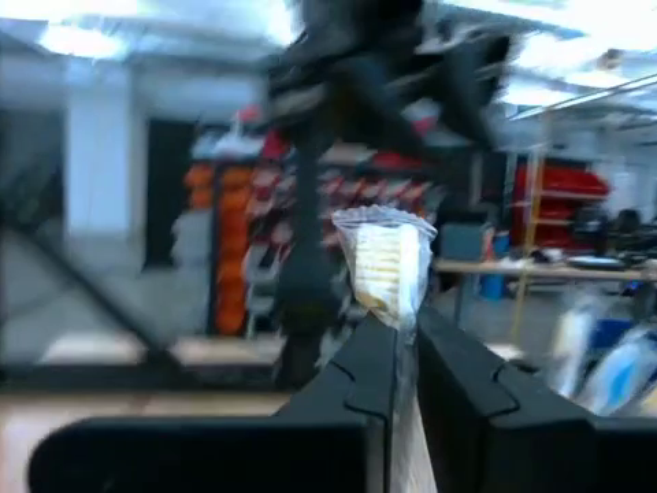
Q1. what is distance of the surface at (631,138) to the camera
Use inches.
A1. 170.2 inches

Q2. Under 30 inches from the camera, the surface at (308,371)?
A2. yes

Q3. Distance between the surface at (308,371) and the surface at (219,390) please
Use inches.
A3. 4.3 inches

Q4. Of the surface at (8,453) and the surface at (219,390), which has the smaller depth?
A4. the surface at (8,453)

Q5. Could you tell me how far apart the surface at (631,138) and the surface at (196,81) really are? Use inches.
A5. 165.9 inches

